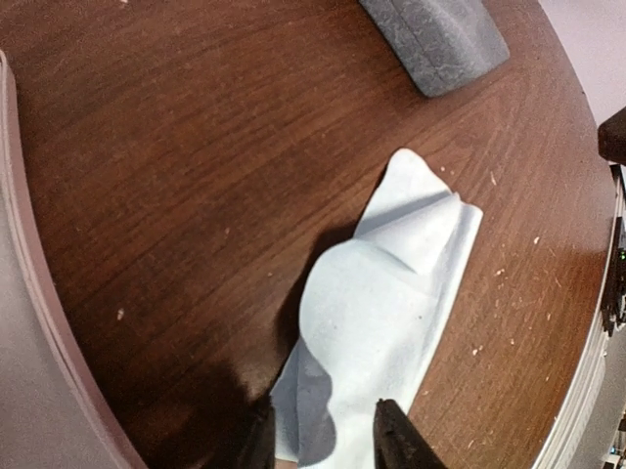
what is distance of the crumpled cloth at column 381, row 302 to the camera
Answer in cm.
About 12.8 cm.
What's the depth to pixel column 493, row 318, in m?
The depth is 0.170 m.
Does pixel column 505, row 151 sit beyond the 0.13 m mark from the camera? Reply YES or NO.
YES.
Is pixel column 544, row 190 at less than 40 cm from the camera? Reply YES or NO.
YES.
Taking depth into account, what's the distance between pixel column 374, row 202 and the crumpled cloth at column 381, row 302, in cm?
roughly 4.0 cm
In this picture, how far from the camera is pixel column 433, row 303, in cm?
Roughly 13.7 cm.
